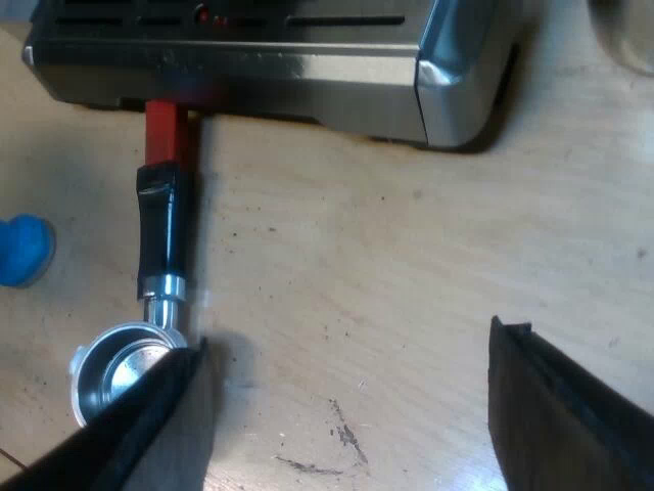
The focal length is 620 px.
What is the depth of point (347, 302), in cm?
30.8
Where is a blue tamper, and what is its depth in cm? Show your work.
Pixel: (22, 249)
Endpoints: (28, 214), (28, 284)
Size in pixels = 284 - 214 = 70 px
Actual size: about 4.8 cm
Depth = focal length * actual size / size in pixels = 620 * 4.8 / 70 = 42.5 cm
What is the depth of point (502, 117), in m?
0.31
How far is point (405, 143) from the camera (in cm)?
32.8
